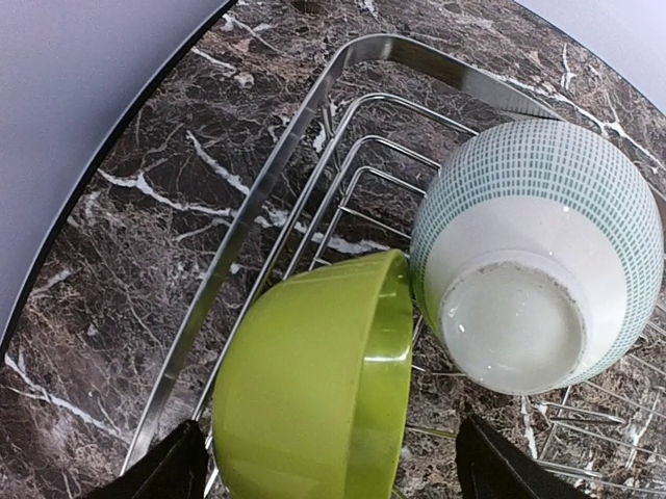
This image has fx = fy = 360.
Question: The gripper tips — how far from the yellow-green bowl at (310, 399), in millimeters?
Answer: 31 millimeters

